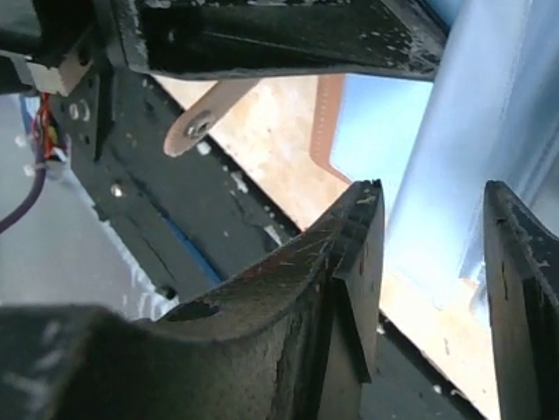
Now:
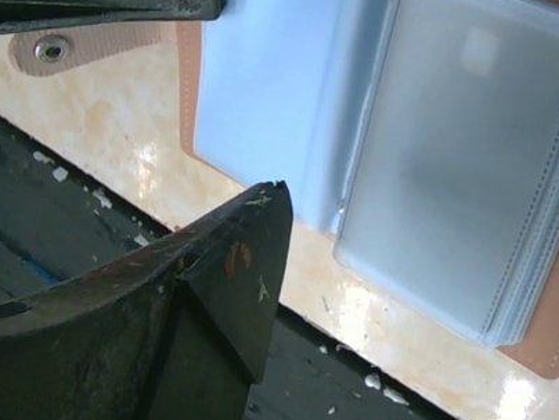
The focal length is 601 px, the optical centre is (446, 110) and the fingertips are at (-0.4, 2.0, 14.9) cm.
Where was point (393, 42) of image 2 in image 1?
out of view
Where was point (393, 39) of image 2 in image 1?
out of view
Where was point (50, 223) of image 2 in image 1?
[189, 191]
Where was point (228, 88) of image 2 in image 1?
[380, 117]
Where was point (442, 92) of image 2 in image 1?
out of view
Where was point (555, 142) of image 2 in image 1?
out of view
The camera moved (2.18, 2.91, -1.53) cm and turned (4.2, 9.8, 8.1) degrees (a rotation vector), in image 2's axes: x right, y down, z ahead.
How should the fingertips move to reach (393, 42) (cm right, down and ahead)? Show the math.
In image 1: out of view, so can't triangulate
Estimated depth ≈ 16.7 cm
Right of the camera = (x - centre x) * depth / focal length = (393 - 446) * 16.7 / 601 = -1.5 cm
Down from the camera = (y - centre y) * depth / focal length = (42 - 110) * 16.7 / 601 = -1.9 cm
From the fingertips = (right, down, depth) - fingertips = (-1.5, -1.9, 16.7) - (-0.4, 2.0, 14.9) = (-1.1, -3.9, 1.8) cm
Would the fingertips close on that exact spot? no
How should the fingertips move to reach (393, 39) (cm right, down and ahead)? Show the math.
In image 1: out of view, so can't triangulate
Estimated depth ≈ 16.6 cm
Right of the camera = (x - centre x) * depth / focal length = (393 - 446) * 16.6 / 601 = -1.5 cm
Down from the camera = (y - centre y) * depth / focal length = (39 - 110) * 16.6 / 601 = -2.0 cm
From the fingertips = (right, down, depth) - fingertips = (-1.5, -2.0, 16.6) - (-0.4, 2.0, 14.9) = (-1.1, -4.0, 1.7) cm
Would the fingertips close on that exact spot? no
